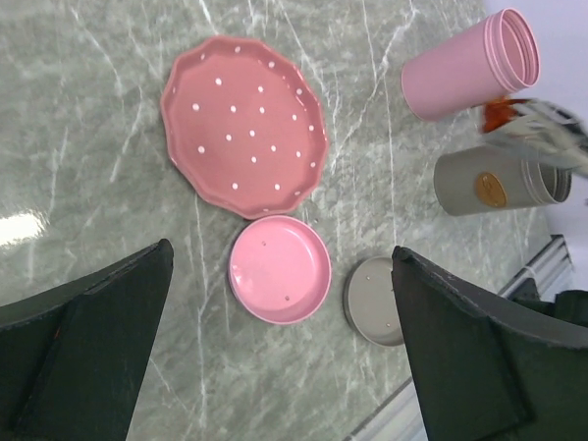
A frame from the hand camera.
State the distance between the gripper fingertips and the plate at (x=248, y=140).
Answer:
Approximately 28.7 centimeters
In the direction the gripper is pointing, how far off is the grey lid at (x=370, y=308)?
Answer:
Approximately 13.2 centimeters
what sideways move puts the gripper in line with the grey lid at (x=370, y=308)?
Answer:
9.9 centimeters to the right
